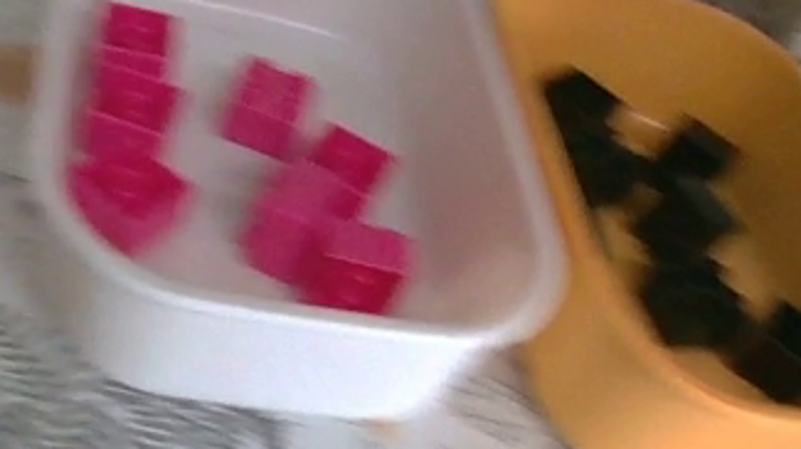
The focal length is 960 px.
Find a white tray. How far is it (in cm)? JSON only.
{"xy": [299, 356], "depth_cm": 27.9}
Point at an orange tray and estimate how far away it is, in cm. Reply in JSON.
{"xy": [693, 430], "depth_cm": 30.0}
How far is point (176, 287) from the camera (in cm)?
25.2
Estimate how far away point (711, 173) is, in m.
0.435
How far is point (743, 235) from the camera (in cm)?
44.1
